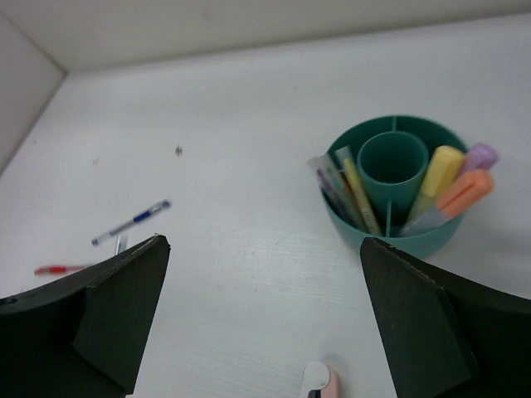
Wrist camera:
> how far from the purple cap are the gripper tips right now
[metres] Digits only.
0.221
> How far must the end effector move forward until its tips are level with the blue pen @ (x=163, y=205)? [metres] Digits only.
0.258
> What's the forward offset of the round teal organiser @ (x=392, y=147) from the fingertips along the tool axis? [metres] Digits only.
0.174
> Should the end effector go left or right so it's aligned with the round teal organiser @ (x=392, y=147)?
right
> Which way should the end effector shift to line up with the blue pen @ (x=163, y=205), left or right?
left
